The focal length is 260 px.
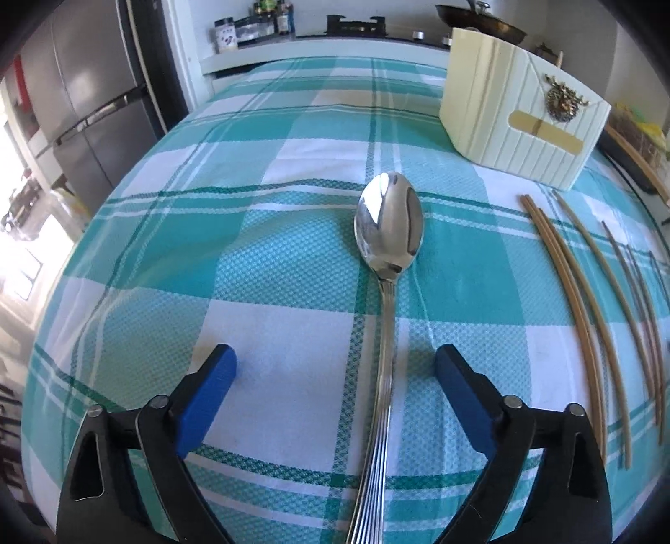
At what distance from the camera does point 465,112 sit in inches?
6.91

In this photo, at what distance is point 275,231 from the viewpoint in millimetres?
152

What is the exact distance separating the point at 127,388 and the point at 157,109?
779 millimetres

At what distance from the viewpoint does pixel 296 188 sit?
6.85 inches

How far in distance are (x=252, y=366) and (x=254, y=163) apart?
164 millimetres

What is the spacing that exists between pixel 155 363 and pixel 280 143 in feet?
0.670

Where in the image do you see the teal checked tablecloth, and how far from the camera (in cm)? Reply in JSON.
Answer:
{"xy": [251, 260], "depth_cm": 14.2}

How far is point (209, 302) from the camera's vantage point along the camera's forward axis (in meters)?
0.128

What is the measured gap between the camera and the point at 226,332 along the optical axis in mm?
120

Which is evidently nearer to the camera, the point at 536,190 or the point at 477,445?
the point at 477,445

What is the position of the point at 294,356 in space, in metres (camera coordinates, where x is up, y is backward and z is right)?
(-0.036, -0.113, -0.018)

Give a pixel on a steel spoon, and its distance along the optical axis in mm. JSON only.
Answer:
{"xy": [387, 234], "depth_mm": 134}

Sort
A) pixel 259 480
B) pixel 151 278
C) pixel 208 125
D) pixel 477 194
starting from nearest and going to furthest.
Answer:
1. pixel 259 480
2. pixel 151 278
3. pixel 477 194
4. pixel 208 125

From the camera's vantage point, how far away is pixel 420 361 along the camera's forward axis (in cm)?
11.0

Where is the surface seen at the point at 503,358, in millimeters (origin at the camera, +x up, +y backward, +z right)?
(-42, -107, 88)

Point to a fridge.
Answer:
(92, 104)

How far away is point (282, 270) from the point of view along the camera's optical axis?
138 millimetres

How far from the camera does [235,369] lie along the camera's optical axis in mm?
108

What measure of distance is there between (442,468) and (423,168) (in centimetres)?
20.3

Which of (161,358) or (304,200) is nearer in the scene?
(161,358)
